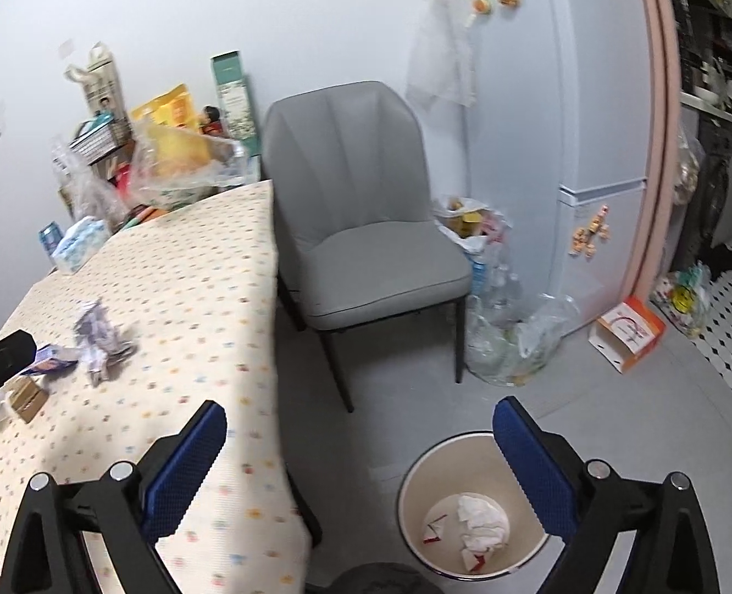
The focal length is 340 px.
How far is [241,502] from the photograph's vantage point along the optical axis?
0.542 ft

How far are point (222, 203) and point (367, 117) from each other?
0.572 metres

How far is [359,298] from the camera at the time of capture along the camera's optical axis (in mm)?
781

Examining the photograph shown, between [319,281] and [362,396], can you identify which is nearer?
[319,281]

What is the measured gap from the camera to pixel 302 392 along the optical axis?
3.691 ft

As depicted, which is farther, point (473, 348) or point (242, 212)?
point (473, 348)

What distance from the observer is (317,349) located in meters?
1.266

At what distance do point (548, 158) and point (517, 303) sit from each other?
1.704ft

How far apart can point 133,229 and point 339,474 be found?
32.56 inches

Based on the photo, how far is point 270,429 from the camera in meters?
0.236

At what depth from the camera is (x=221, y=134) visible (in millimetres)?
846

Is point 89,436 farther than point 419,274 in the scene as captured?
No

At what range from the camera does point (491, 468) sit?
525 millimetres

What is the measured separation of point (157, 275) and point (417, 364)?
2.989 feet

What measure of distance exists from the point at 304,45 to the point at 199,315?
973 mm

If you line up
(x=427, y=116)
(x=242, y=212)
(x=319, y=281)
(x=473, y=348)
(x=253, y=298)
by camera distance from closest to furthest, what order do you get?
(x=253, y=298) → (x=242, y=212) → (x=319, y=281) → (x=473, y=348) → (x=427, y=116)

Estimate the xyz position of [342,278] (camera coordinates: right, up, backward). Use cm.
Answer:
(-6.0, 4.6, -84.8)

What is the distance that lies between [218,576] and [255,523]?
43 mm

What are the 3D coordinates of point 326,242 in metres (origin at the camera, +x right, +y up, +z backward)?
(-0.118, 0.163, -1.003)

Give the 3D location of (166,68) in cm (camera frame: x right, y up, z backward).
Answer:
(-62.4, 73.3, -74.6)

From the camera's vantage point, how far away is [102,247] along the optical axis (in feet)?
1.885

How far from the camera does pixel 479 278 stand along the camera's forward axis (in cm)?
100.1

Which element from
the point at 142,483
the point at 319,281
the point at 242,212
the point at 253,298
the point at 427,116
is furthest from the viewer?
the point at 427,116
